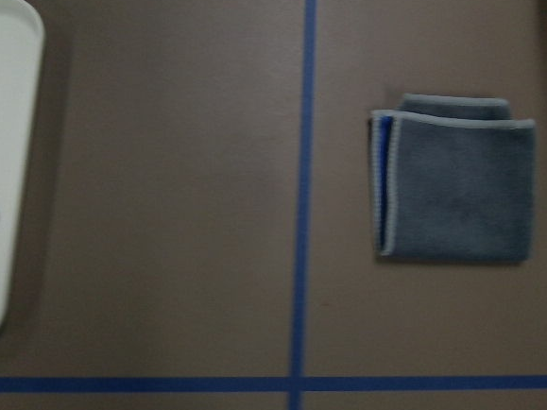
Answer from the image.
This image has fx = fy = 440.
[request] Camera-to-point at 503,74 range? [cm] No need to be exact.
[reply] about 39 cm
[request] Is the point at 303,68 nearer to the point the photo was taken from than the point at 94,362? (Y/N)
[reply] N
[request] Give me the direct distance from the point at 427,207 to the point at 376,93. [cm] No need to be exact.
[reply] about 10 cm
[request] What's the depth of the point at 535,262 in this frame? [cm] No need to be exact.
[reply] about 37 cm
